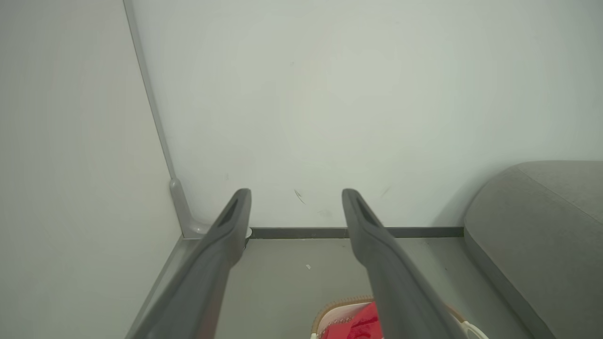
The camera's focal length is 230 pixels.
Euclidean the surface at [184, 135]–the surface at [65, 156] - 27 centimetres.
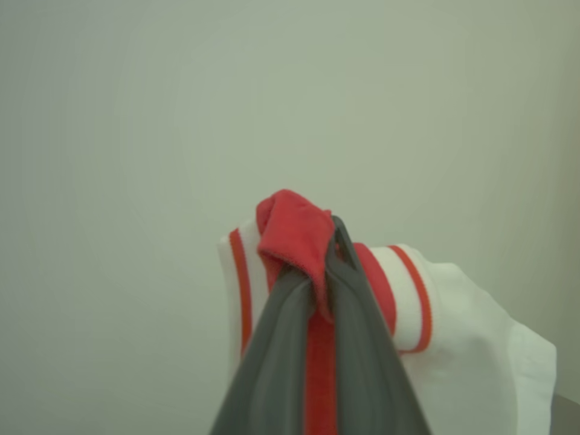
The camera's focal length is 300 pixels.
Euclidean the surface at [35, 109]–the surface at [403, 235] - 58 centimetres.
